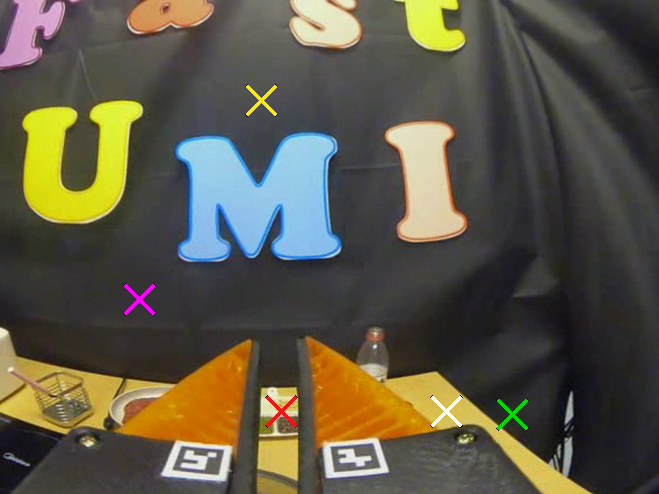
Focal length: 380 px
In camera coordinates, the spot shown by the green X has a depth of 82.1cm.
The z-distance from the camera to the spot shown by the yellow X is 76.4cm.
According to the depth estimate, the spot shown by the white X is 67.9cm from the camera.
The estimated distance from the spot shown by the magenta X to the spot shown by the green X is 99.1cm.
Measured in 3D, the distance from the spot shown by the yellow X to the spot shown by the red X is 76.2cm.
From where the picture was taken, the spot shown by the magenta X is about 74.9cm away.
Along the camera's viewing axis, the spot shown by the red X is 69.5cm out.
